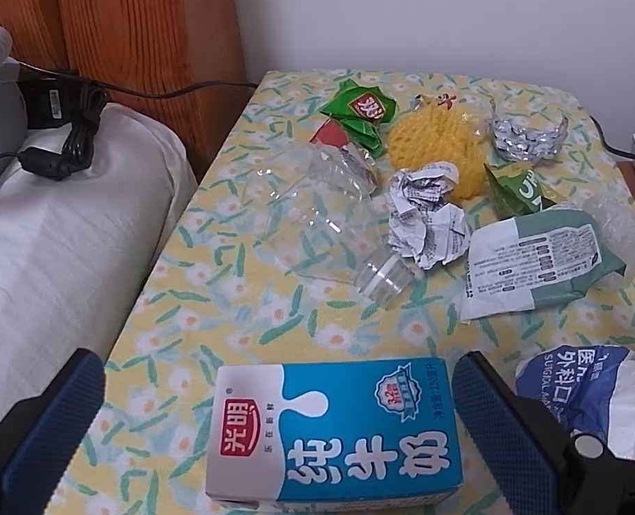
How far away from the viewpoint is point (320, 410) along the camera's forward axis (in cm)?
17.0

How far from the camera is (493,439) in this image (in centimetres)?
8.9

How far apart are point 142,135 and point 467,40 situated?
1.255ft

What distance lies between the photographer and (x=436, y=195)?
9.90 inches

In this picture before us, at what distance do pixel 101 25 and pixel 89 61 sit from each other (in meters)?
0.042

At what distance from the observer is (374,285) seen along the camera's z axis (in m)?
0.238

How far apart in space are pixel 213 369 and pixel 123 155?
0.641ft

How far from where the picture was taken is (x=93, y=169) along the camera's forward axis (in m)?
0.289

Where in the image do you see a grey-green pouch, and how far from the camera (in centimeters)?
(534, 263), 22.9 centimeters

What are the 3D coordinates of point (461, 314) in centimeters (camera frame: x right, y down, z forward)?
(8.6, 3.4, 24.2)

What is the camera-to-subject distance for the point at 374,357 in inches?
9.17

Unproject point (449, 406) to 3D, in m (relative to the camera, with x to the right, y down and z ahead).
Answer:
(0.057, 0.064, 0.169)

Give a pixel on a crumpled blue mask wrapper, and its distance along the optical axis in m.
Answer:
(586, 397), 0.161 m

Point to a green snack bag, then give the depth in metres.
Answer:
[361,114], 0.331 metres

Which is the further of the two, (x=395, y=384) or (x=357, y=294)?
(x=357, y=294)

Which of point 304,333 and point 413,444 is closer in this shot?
point 413,444

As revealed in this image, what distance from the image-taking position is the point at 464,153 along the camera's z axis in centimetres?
29.7

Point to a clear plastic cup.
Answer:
[326,214]

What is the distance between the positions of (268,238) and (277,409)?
0.477 feet

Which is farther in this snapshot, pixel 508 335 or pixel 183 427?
pixel 508 335

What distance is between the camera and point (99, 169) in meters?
0.293

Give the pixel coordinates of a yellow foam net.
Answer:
(434,148)
